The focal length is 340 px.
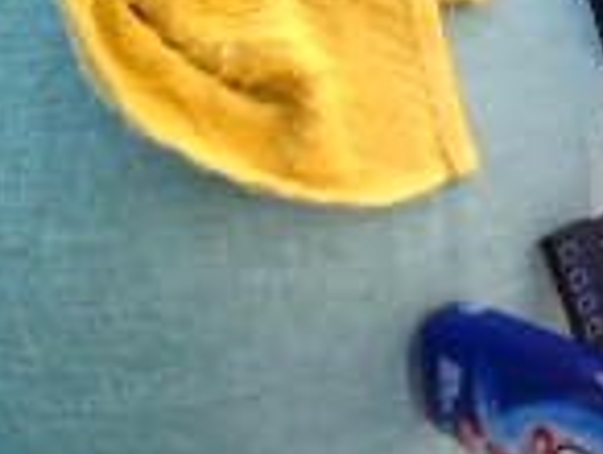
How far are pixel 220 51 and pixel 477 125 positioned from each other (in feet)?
0.435

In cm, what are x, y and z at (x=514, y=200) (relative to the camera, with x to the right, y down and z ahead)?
(12.1, -1.0, 16.9)

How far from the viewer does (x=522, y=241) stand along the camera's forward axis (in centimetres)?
17.5

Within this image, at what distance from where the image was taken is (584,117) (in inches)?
7.35

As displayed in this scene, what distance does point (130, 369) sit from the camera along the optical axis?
0.399 feet

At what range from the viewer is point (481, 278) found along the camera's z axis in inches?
6.62

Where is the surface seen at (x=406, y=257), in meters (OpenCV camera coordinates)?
(0.048, 0.016, 0.152)

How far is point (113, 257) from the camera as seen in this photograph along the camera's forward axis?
0.116 metres

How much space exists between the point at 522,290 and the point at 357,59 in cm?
17.0

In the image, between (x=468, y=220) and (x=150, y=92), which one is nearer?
(x=150, y=92)

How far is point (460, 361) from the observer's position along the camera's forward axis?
0.457 ft

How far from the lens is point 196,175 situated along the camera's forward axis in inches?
4.79

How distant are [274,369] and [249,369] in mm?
11

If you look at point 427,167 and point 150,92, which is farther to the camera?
point 427,167

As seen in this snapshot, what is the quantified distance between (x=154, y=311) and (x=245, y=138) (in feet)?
0.245

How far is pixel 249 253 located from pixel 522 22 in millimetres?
218

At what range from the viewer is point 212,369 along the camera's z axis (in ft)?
0.432

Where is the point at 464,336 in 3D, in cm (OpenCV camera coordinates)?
(7.2, 5.5, 14.2)

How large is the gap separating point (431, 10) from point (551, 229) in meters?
0.162

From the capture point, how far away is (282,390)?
0.466 feet

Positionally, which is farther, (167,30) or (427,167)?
(427,167)
